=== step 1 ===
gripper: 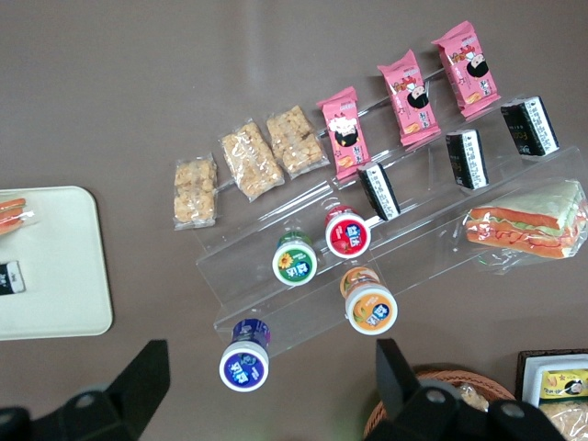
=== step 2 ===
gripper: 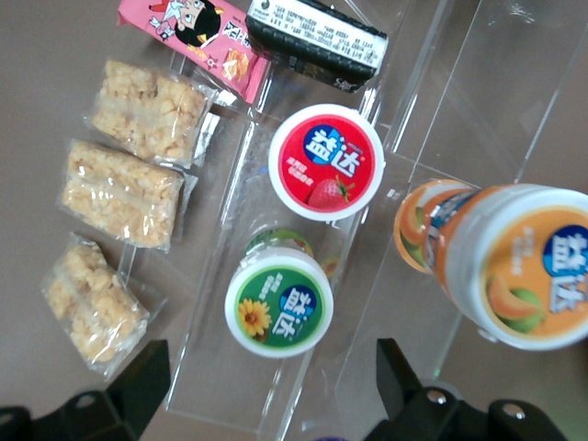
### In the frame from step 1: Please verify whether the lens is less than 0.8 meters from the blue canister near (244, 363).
Yes

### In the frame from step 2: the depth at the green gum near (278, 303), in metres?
0.176 meters

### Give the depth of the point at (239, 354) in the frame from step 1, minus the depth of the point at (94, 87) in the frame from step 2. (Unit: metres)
0.079 meters

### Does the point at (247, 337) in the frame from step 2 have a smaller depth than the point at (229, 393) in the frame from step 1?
Yes

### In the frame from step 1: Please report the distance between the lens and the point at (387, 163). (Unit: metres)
0.583 meters

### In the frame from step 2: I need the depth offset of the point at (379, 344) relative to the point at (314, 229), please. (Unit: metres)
-0.212 meters

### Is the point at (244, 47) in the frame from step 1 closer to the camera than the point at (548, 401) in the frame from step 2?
No

